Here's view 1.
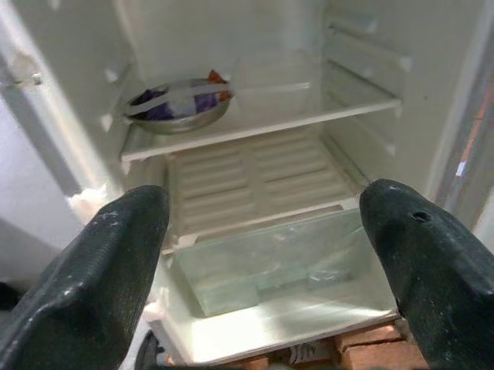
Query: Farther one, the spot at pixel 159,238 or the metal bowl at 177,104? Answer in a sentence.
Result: It would be the metal bowl at 177,104.
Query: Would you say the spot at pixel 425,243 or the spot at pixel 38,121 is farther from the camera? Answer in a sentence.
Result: The spot at pixel 38,121 is deeper.
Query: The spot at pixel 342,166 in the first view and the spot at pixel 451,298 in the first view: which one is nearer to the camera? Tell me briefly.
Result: the spot at pixel 451,298 in the first view
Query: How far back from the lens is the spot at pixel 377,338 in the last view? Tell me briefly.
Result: 0.626 meters, roughly.
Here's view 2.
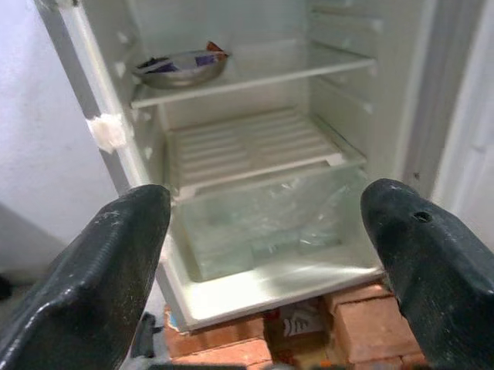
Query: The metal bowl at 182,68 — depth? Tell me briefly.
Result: 0.475 meters, roughly.
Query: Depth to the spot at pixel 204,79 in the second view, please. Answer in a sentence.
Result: That's 0.483 meters.
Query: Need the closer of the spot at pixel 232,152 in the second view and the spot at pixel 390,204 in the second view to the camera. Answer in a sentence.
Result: Pretty sure it's the spot at pixel 390,204 in the second view.
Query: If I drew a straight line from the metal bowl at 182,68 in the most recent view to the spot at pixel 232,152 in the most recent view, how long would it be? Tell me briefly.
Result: Estimated: 0.200 meters.
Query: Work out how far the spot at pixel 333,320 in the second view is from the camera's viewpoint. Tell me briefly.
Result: Somewhere near 0.706 meters.
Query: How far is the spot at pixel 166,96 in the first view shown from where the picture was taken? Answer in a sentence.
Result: I'd estimate 0.462 meters.
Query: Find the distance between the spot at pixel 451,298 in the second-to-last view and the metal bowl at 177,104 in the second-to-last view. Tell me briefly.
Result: Around 0.421 meters.
